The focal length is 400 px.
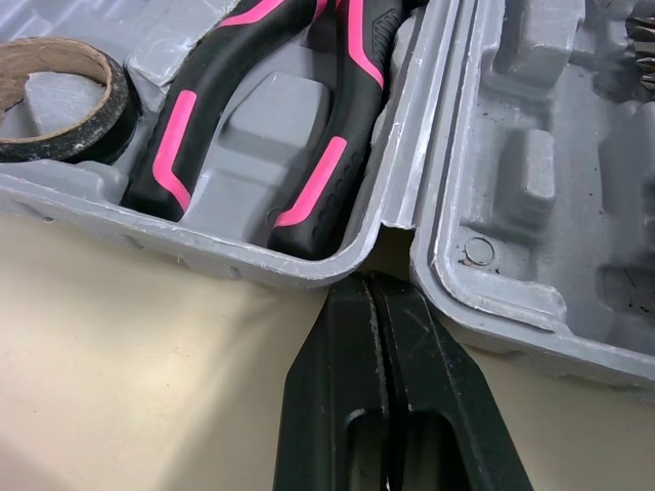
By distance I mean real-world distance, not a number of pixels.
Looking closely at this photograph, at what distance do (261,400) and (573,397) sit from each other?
0.242ft

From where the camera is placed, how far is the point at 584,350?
7.4 centimetres

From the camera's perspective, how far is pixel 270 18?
11.1 cm

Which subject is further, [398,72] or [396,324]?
[398,72]

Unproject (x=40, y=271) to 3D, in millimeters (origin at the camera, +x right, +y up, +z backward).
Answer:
(-74, -6, -101)

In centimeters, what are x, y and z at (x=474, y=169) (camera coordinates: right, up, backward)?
(4.0, 2.2, -11.2)

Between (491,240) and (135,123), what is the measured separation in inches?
3.82

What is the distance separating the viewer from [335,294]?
0.269ft

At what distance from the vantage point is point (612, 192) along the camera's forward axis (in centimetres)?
11.0

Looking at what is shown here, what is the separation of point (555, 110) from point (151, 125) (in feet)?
0.391

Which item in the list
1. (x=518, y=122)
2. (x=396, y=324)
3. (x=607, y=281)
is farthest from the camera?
(x=518, y=122)

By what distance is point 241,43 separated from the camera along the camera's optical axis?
0.348 ft

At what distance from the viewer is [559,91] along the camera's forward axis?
0.420 feet

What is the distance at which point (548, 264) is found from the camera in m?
0.101

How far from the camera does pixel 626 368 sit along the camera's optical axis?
7.3 centimetres

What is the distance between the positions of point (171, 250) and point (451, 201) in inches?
2.38

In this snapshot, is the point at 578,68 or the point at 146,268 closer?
the point at 146,268

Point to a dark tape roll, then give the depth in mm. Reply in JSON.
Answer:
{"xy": [114, 107], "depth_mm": 96}
